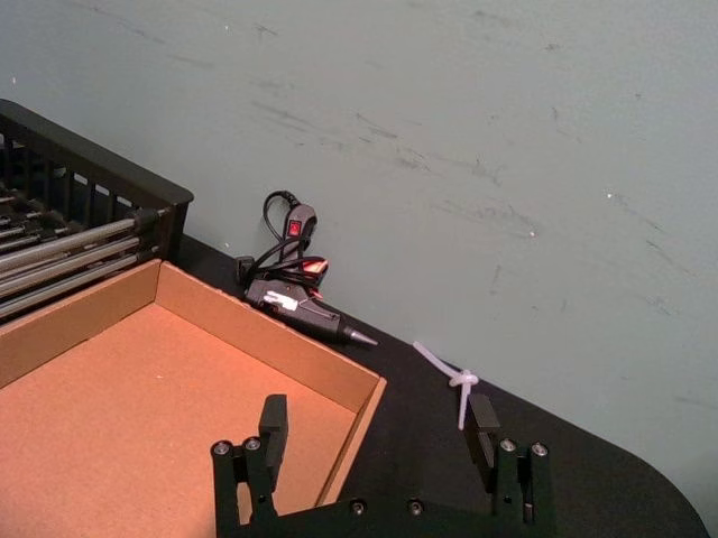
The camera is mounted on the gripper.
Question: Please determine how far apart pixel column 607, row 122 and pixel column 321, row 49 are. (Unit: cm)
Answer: My estimate is 22.9 centimetres.

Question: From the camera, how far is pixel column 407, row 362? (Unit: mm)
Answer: The depth is 413 millimetres.

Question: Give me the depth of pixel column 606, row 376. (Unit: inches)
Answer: Depth: 15.3 inches.

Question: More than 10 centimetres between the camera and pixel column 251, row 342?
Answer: Yes

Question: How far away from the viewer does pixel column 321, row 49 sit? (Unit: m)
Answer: About 0.364 metres.

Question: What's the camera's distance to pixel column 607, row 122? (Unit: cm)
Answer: About 31.7 centimetres from the camera.

